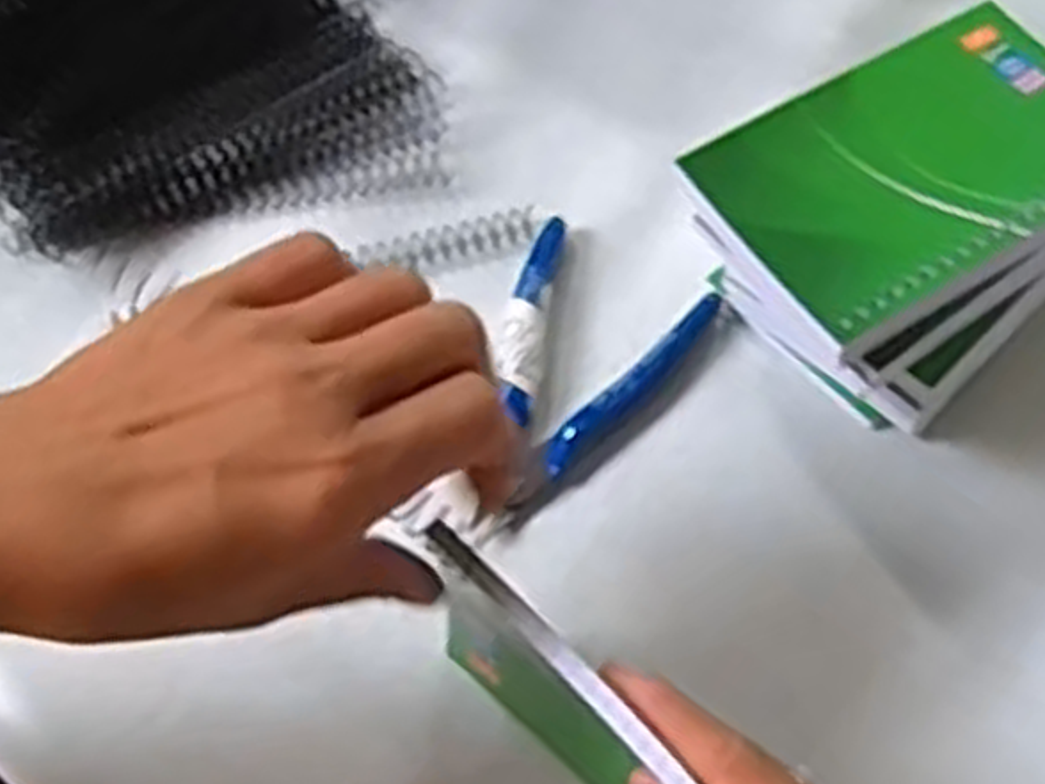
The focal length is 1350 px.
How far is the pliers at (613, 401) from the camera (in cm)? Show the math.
Edge pixels: (500, 526), (727, 314)
Physical size across the view ≈ 10.5 cm
Size in pixels = √((727 − 500)² + (526 − 314)²) = 311 px
Depth = focal length × physical size ÷ size in pixels = 1350 × 10.5 ÷ 311 = 45.6 cm
